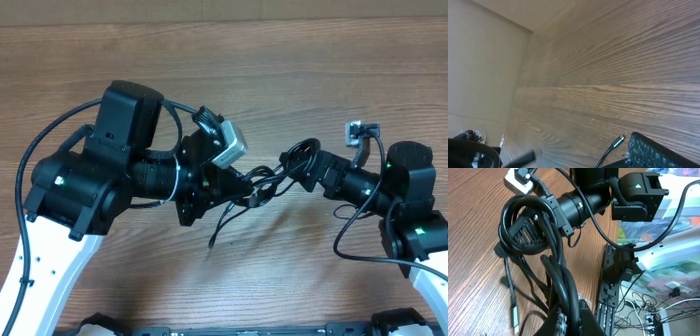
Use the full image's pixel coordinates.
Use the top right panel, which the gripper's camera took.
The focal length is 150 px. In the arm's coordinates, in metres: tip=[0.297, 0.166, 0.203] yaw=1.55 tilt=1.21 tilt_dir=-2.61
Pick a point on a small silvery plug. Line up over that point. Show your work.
Small silvery plug: pixel (618, 139)
Where the gripper would land: (686, 153)
Offset right in the picture: about -0.100 m
Offset up in the picture: about 0.029 m
Picture right, in the arm's axes = (cos(yaw), sin(yaw)) = (cos(1.55), sin(1.55)) = (0.021, 1.000)
Picture up, in the arm's axes = (-sin(yaw), cos(yaw)) = (-1.000, 0.021)
Move = offset right * picture right + offset up * picture up = -0.100 * (0.021, 1.000) + 0.029 * (-1.000, 0.021) = (-0.031, -0.099) m
New position = tip + move = (0.297, 0.166) + (-0.031, -0.099) = (0.266, 0.067) m
Length of the move = sqrt((-0.031)^2 + (-0.099)^2) = 0.104 m
Lined up already (within 0.02 m)? 0.104 >= 0.02, so no
